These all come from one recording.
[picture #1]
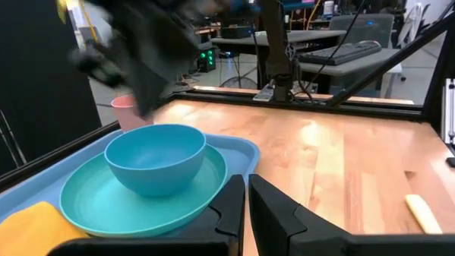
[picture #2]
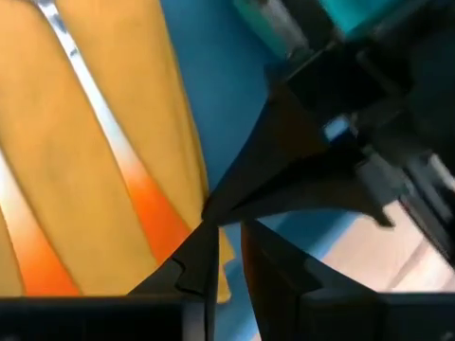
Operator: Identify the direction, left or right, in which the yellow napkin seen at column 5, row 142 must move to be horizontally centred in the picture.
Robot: right
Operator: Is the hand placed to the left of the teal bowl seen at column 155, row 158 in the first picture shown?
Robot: no
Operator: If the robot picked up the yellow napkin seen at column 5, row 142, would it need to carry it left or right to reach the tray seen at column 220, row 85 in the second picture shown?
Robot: right
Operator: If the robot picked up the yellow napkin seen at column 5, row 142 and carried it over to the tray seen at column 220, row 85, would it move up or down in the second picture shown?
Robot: up
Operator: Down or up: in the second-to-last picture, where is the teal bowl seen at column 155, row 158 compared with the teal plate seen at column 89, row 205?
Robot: up
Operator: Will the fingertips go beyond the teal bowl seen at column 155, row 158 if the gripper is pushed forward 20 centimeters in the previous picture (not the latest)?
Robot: no
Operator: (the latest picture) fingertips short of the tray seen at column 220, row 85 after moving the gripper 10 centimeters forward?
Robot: no
